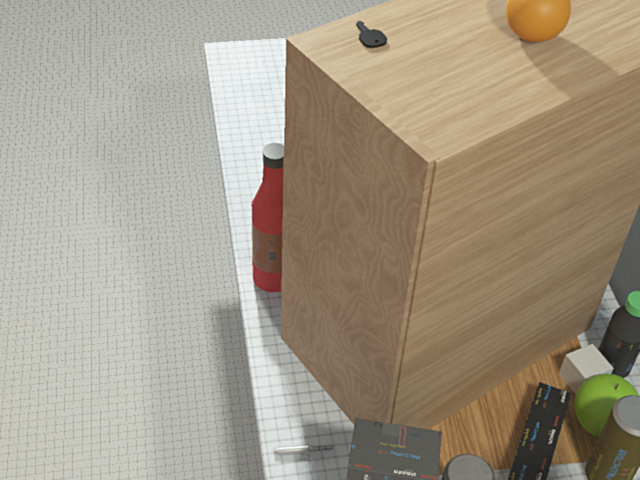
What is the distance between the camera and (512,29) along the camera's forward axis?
35.98 inches

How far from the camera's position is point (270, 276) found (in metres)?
1.28

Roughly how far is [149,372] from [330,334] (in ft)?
3.52

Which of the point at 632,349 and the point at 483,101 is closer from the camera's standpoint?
the point at 483,101

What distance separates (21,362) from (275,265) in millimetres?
1056

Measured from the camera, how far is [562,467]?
1131 millimetres

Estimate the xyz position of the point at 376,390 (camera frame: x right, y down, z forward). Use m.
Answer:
(0.063, 0.169, 1.065)

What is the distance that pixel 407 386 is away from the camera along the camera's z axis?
1.04 metres

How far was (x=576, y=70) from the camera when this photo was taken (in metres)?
0.90

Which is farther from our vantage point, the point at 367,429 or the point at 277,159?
the point at 277,159

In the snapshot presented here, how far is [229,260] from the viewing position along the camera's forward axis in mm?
2333

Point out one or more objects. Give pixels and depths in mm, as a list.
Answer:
- cube (583,366): 1184 mm
- key (371,36): 913 mm

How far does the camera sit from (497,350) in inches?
44.64

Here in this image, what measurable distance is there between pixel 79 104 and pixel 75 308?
767 millimetres

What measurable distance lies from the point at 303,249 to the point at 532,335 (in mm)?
316

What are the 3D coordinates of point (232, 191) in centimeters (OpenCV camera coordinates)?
(-13.3, -7.4, 143.9)

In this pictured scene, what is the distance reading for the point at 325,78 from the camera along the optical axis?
0.88 meters

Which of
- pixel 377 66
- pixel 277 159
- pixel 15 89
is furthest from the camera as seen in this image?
pixel 15 89
